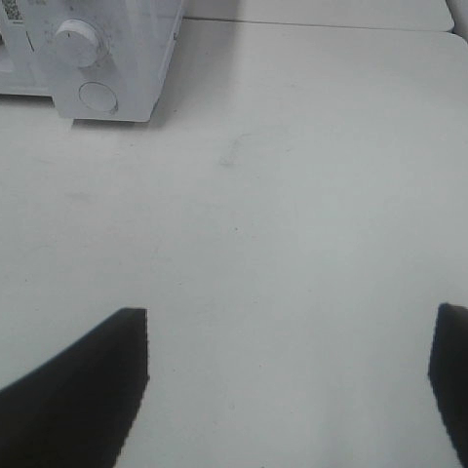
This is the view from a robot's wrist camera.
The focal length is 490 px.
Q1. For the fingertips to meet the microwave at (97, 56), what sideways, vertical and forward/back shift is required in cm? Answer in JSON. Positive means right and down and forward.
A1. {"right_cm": -16.4, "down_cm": -4.9, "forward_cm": 35.9}

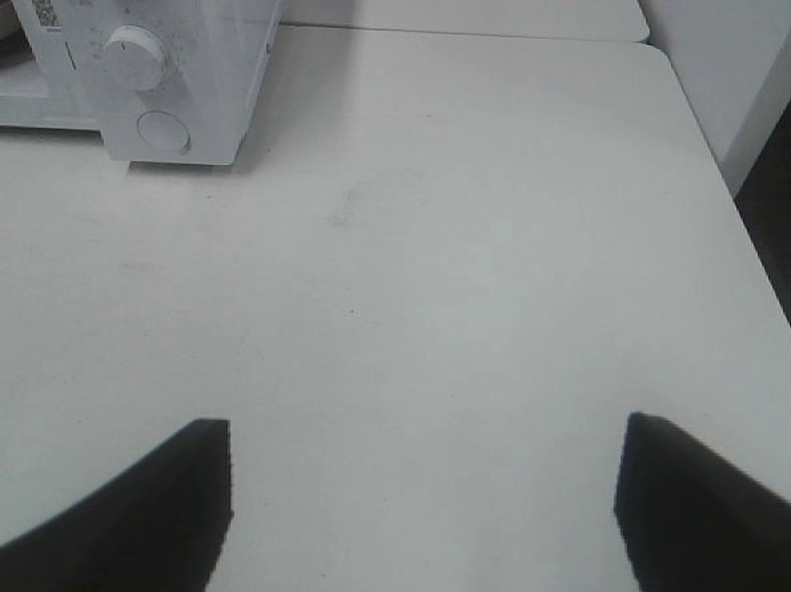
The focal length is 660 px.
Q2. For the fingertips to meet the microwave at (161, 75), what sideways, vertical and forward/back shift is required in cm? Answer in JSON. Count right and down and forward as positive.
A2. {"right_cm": -16.4, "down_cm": -4.9, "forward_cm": 35.9}

